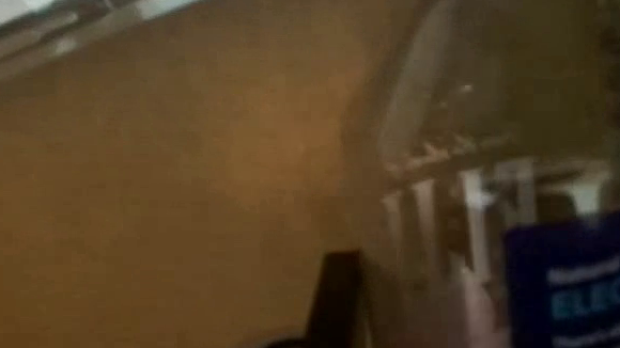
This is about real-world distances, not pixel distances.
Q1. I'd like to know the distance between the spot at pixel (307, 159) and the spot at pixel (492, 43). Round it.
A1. ~3 inches.

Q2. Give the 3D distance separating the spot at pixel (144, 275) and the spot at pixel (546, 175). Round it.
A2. ~5 inches.

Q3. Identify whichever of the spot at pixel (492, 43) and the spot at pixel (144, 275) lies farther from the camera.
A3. The spot at pixel (144, 275).

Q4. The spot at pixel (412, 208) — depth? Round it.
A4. ~5 inches.

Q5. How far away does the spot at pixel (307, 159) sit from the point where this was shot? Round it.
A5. ~7 inches.

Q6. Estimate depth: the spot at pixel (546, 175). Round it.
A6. ~4 inches.

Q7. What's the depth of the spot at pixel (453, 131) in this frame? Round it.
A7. ~4 inches.

